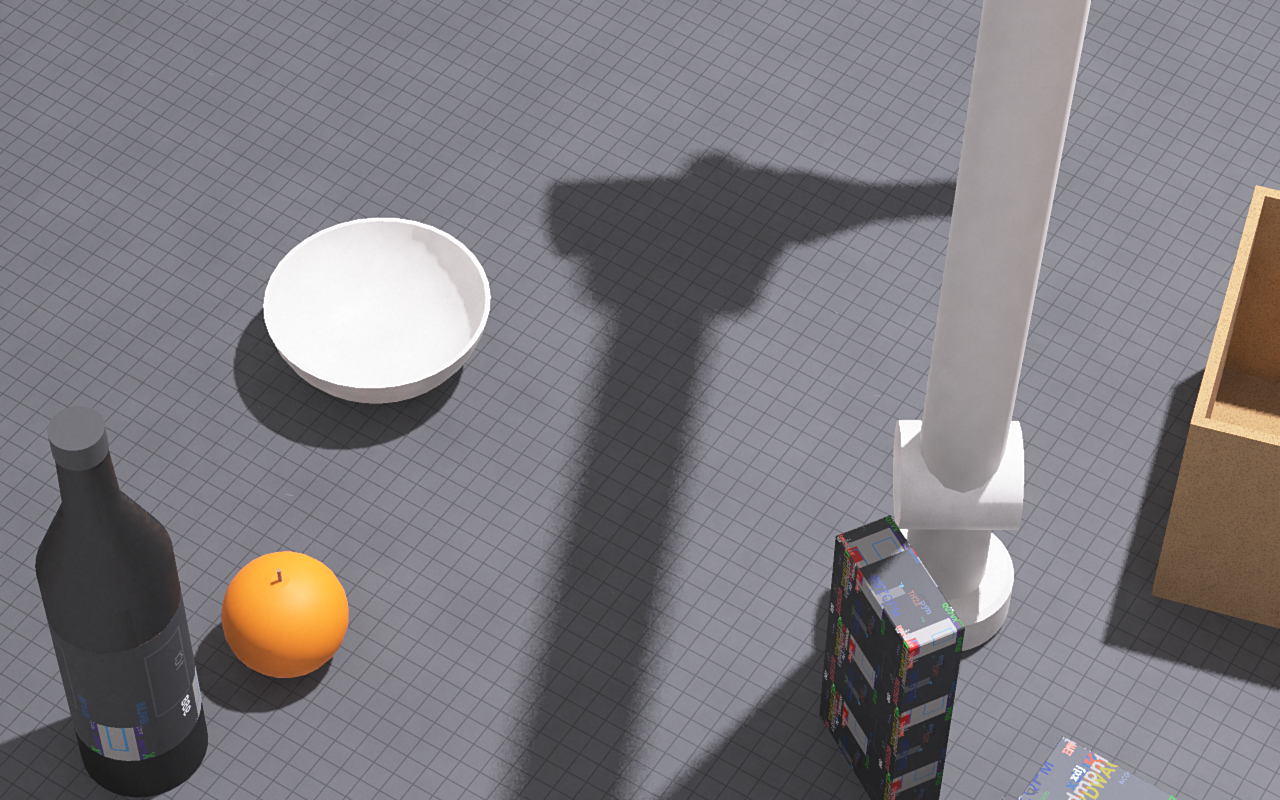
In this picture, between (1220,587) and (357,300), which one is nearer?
(1220,587)

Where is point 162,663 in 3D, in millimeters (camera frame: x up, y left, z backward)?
(-148, 269, -1727)

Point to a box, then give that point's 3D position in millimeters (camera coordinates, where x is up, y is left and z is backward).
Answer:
(889, 664), at (-147, -138, -1703)

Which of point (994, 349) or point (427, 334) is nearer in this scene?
point (994, 349)

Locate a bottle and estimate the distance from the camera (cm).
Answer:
[117,622], 167.9 cm

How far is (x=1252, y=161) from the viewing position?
2149 mm

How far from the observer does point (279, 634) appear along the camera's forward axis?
5.968 ft

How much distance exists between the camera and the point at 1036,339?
2044mm

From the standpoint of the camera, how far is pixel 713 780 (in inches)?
71.83

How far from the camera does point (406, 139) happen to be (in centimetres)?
215.8

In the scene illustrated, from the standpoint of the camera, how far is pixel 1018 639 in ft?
6.202

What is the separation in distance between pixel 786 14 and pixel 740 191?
18.1 cm

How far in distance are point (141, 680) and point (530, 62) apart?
25.92 inches

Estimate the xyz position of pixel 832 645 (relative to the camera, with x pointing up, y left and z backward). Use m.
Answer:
(-0.143, -0.112, -1.785)

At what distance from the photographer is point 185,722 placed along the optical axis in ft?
5.855

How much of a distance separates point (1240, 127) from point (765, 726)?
0.614 meters

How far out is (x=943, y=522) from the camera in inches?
70.65

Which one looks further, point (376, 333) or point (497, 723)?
point (376, 333)
